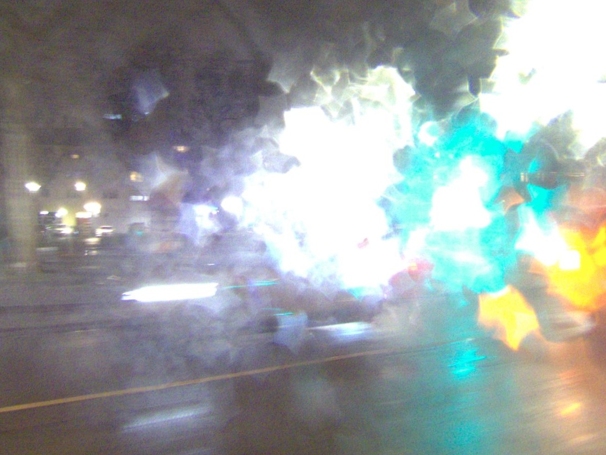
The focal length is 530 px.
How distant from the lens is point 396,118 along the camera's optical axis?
25.9m

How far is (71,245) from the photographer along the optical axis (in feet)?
68.0

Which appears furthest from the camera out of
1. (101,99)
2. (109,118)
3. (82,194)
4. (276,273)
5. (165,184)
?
(82,194)

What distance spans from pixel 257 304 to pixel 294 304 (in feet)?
1.78

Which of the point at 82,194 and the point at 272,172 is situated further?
the point at 82,194

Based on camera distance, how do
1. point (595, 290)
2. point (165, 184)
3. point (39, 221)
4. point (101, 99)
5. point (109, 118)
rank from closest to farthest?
point (595, 290) → point (39, 221) → point (165, 184) → point (109, 118) → point (101, 99)

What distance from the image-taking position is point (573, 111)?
7621cm

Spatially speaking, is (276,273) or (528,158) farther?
(528,158)

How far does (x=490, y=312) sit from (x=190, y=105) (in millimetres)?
50589

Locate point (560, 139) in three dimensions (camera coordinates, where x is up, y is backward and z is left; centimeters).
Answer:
(1192, -7876, -3586)

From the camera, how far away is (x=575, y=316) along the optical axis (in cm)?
823

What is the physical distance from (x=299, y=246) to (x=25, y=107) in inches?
422

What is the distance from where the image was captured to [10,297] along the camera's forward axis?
9849 millimetres

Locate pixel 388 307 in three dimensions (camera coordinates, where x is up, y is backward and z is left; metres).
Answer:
(-1.14, -8.14, -1.25)

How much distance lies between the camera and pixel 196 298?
20.9ft

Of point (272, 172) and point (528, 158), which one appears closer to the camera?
point (272, 172)

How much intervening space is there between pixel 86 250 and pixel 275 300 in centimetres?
1529

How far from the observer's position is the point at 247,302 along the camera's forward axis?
262 inches

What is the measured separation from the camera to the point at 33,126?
14053 mm

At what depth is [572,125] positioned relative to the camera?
7703cm

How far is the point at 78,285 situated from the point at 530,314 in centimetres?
882

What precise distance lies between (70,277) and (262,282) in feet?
25.7

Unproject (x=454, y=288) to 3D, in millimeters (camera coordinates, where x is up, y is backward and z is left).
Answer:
(-1370, -13086, -3533)
